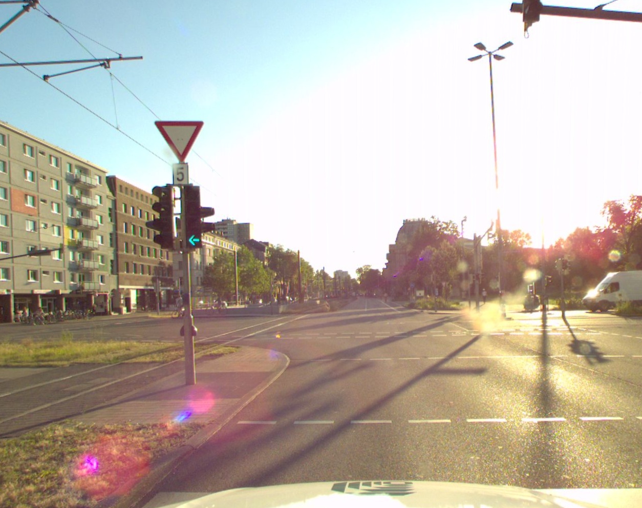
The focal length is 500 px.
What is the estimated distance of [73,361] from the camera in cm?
1319

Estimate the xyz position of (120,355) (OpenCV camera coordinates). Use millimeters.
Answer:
(-5548, 2860, 14369)

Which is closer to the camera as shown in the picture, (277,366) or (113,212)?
(277,366)

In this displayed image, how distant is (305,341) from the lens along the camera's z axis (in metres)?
16.7

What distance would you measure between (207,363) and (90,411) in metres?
4.91

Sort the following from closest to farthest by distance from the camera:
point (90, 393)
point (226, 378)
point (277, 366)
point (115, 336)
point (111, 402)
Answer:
point (111, 402)
point (90, 393)
point (226, 378)
point (277, 366)
point (115, 336)

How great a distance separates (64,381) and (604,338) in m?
15.0

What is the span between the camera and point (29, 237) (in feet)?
195

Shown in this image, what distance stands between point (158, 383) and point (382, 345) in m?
7.31

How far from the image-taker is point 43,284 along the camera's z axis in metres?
60.9

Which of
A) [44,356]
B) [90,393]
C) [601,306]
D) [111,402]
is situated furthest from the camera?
[601,306]

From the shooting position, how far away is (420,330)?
773 inches

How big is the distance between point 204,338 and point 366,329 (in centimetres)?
676

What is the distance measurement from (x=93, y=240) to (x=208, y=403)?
71.4 m

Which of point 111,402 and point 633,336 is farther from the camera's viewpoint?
point 633,336

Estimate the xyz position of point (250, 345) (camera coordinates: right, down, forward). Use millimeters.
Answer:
(-2207, 2944, 16161)

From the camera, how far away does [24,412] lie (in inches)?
294

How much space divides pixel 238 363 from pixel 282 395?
4.13 metres

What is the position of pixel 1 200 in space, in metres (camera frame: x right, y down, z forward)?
(-33.08, -5.34, 56.08)

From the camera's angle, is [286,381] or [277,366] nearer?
[286,381]

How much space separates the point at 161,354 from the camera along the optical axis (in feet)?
47.2

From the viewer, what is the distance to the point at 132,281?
270 ft

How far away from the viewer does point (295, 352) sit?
13573 mm
